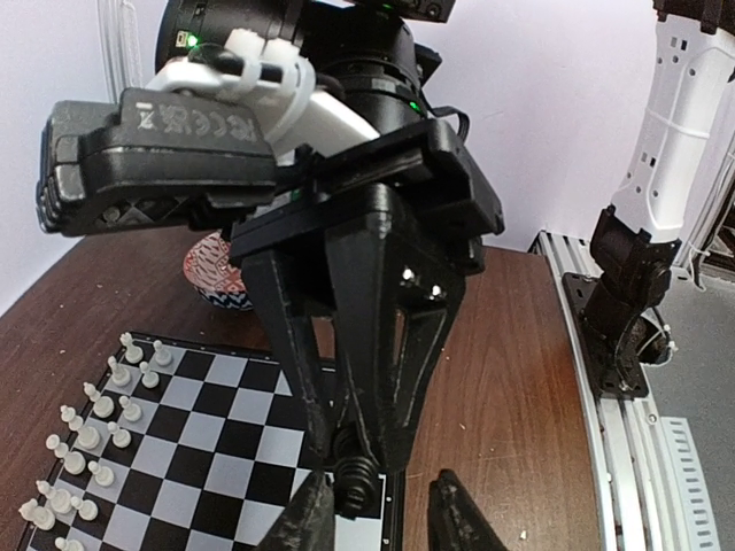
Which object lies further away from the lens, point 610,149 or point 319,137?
point 610,149

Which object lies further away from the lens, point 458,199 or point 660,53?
point 660,53

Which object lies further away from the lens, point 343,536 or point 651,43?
point 651,43

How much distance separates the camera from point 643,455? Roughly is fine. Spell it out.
twenty-eight centimetres

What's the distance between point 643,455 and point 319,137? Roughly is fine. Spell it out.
thirty-seven centimetres

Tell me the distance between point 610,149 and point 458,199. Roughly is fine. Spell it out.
fifty-two centimetres

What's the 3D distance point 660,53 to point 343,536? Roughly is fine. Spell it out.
forty-four centimetres

